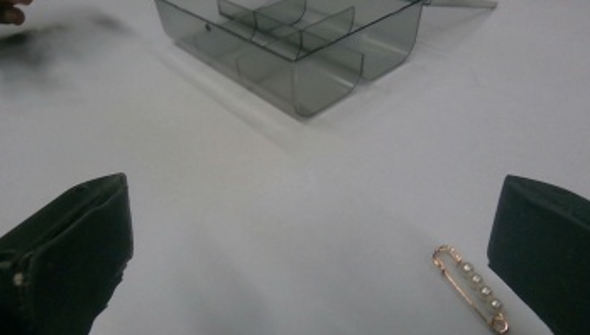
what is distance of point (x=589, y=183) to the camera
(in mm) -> It's about 190 mm away.
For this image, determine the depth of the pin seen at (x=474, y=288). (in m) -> 0.154 m, roughly.
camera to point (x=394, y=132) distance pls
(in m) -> 0.225 m, roughly.
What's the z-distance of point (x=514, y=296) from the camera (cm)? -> Point (x=514, y=296) sits about 15.1 cm away.
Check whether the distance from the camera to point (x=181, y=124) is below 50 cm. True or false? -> True
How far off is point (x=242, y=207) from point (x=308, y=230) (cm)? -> approx 3.7 cm
